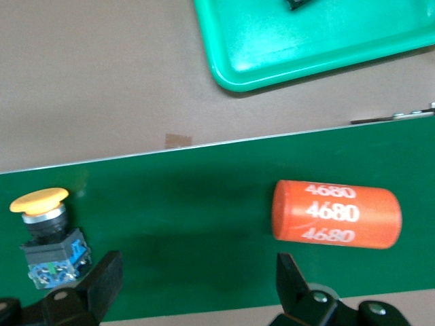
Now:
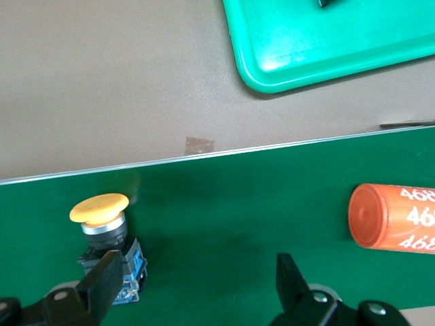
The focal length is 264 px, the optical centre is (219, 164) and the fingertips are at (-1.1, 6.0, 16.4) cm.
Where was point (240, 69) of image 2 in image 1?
[212, 70]
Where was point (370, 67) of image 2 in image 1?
[337, 66]
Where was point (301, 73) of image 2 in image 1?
[270, 72]
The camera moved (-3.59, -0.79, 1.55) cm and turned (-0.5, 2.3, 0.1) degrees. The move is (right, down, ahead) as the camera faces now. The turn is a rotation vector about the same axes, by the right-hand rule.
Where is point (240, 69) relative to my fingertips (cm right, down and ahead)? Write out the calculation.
Match in image 1: (212, 70)
Lens distortion: small
Without the rotation = (212, 70) rotated by (0.5, -2.3, -0.1) degrees = (201, 67)
Parallax in x = 201 - 240 = -39 px
Pixels from centre = 201 - 219 = -18 px
Depth = (focal length × move right - pixels from centre × move ahead) / parallax = (264 × (-3.59) - (-18) × 1.55) / (-39) = (-947.76 - (-27.9)) / (-39) = -919.86 / (-39) = 23.6 cm
Right of the camera = (x - centre x) × depth / focal length = (240 - 219) × 23.6 / 264 = 1.9 cm
Down from the camera = (y - centre y) × depth / focal length = (69 - 164) × 23.6 / 264 = -8.5 cm
From the fingertips = (right, down, depth) - fingertips = (1.9, -8.5, 23.6) - (-1.1, 6.0, 16.4) = (3.0, -14.5, 7.2) cm
Would closing now pinch that exact spot? no
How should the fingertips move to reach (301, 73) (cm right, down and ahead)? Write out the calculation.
Match in image 1: (270, 72)
Lens distortion: small
Without the rotation = (270, 72) rotated by (0.5, -2.3, -0.1) degrees = (259, 70)
Parallax in x = 259 - 301 = -42 px
Pixels from centre = 259 - 219 = 40 px
Depth = (focal length × move right - pixels from centre × move ahead) / parallax = (264 × (-3.59) - 40 × 1.55) / (-42) = (-947.76 - 62) / (-42) = -1009.76 / (-42) = 24.0 cm
Right of the camera = (x - centre x) × depth / focal length = (301 - 219) × 24.0 / 264 = 7.5 cm
Down from the camera = (y - centre y) × depth / focal length = (73 - 164) × 24.0 / 264 = -8.3 cm
From the fingertips = (right, down, depth) - fingertips = (7.5, -8.3, 24.0) - (-1.1, 6.0, 16.4) = (8.6, -14.3, 7.6) cm
Would closing now pinch that exact spot? no
